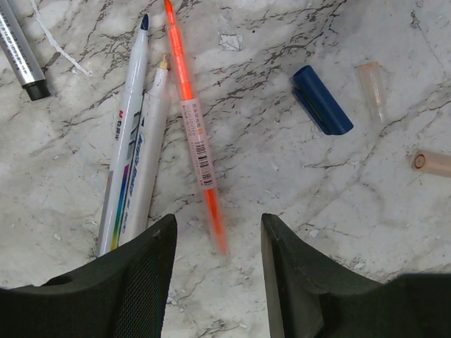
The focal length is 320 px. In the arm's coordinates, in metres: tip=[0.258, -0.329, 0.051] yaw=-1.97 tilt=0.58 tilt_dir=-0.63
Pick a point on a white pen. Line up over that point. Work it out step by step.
White pen: at (157, 101)
Going straight down, the gripper lands at: (212, 197)
Error right in the picture ~ -0.026 m
Error up in the picture ~ 0.052 m
Picture right, in the arm's axes = (cos(yaw), sin(yaw)) = (cos(-1.97), sin(-1.97)) = (-0.389, -0.921)
Picture up, in the arm's axes = (-sin(yaw), cos(yaw)) = (0.921, -0.389)
Move = error right * picture right + error up * picture up = -0.026 * (-0.389, -0.921) + 0.052 * (0.921, -0.389) = (0.058, 0.004) m
Target = tip + move = (0.258, -0.329) + (0.058, 0.004) = (0.316, -0.325) m
Distance to move = sqrt(0.058**2 + 0.004**2) = 0.058 m
Lined up before the move (within 0.02 m)? 0.058 >= 0.02, so no
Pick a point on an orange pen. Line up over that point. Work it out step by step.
Orange pen: at (191, 106)
Going straight down, the gripper lands at: (212, 197)
Error right in the picture ~ -0.010 m
Error up in the picture ~ 0.050 m
Picture right, in the arm's axes = (cos(yaw), sin(yaw)) = (cos(-1.97), sin(-1.97)) = (-0.389, -0.921)
Picture up, in the arm's axes = (-sin(yaw), cos(yaw)) = (0.921, -0.389)
Move = error right * picture right + error up * picture up = -0.010 * (-0.389, -0.921) + 0.050 * (0.921, -0.389) = (0.050, -0.010) m
Target = tip + move = (0.258, -0.329) + (0.050, -0.010) = (0.308, -0.339) m
Distance to move = sqrt(0.050**2 + (-0.010)**2) = 0.051 m
Lined up before the move (within 0.02 m)? 0.051 >= 0.02, so no
